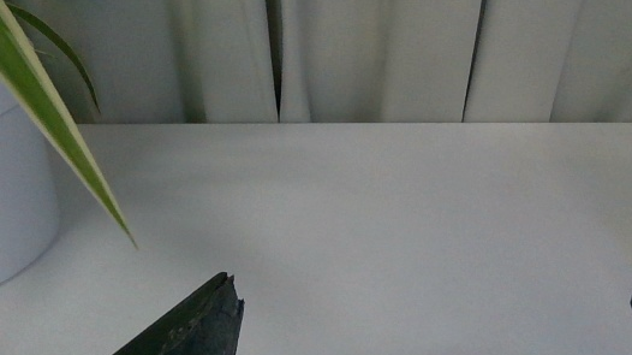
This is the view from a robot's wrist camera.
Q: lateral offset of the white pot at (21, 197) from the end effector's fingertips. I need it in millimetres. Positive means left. +253
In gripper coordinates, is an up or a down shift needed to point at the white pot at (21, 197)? down
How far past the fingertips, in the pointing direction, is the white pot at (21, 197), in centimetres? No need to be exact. 20
